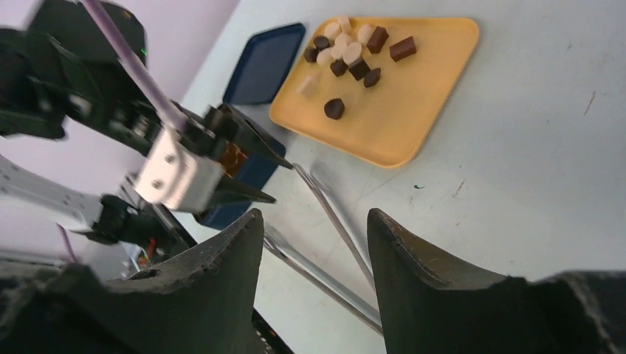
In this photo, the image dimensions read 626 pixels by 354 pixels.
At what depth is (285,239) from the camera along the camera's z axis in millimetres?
468

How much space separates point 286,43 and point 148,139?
1.516 feet

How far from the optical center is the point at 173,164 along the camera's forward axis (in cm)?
21.0

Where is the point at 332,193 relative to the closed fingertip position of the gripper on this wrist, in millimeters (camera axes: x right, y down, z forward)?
(24, 5, 298)

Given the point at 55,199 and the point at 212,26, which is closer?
the point at 55,199

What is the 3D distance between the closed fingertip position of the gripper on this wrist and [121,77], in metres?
0.186

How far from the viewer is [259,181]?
527 mm

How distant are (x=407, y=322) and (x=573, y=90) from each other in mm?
351

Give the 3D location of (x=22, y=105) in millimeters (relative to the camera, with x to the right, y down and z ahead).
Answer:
(-229, -56, 246)

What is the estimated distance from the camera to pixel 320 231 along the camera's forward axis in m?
0.437

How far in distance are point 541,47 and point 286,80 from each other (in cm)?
40.0

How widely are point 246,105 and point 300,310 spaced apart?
0.432 m

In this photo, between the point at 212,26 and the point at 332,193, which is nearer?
the point at 332,193

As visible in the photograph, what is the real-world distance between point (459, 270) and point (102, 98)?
26.7 centimetres

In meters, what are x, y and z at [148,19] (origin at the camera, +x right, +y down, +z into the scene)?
(-0.441, -0.416, 0.828)

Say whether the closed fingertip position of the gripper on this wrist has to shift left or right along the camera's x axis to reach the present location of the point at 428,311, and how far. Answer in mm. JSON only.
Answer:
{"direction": "right", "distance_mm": 25}

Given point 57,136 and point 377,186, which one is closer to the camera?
point 57,136

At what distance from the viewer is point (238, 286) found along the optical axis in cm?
10.3

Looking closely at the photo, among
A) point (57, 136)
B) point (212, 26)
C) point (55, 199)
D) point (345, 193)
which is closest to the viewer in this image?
point (57, 136)

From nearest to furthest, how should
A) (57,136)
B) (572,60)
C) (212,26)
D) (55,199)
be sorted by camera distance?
(57,136), (572,60), (55,199), (212,26)

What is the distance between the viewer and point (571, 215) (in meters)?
0.279

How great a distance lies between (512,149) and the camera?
0.327 m

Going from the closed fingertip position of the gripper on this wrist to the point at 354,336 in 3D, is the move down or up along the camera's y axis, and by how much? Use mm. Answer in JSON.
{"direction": "down", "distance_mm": 161}

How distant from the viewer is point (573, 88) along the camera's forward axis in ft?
1.030

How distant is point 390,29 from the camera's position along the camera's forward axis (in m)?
0.491

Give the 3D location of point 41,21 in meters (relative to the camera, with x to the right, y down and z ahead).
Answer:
(-0.175, -0.100, 0.201)

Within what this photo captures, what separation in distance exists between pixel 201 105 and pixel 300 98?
0.346 metres
